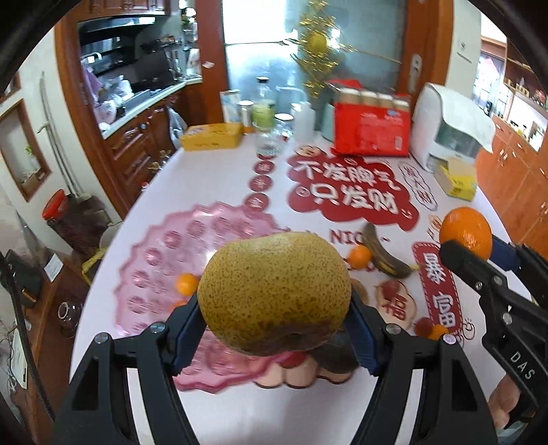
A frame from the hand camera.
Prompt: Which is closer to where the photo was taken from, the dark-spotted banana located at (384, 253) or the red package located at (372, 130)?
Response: dark-spotted banana

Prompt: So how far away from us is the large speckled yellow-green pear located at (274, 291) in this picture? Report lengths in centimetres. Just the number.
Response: 7.0

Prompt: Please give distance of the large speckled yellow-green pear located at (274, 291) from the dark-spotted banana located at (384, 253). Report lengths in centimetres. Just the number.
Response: 31.1

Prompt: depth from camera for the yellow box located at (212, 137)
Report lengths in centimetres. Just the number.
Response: 56.8

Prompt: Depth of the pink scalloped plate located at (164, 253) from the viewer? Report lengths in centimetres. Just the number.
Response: 31.1

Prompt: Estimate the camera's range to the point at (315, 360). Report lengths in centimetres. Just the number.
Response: 22.7

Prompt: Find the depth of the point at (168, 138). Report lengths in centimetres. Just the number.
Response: 157.7

